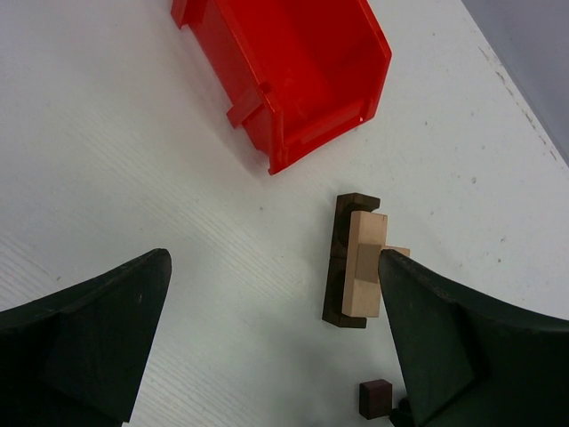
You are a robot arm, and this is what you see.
- Which object, pixel x=430, y=253 or pixel x=401, y=310, has more distance to the camera? Tell me briefly.
- I'd go with pixel x=430, y=253.
- What's the depth to pixel x=238, y=358? Tell me briefly.
- About 29.1 cm from the camera.
- does pixel x=373, y=186 exceed 20 cm in distance from the camera
- yes
- Along the viewing direction, how far away is pixel x=226, y=279? Tell me briefly.
- 29.0 cm from the camera.
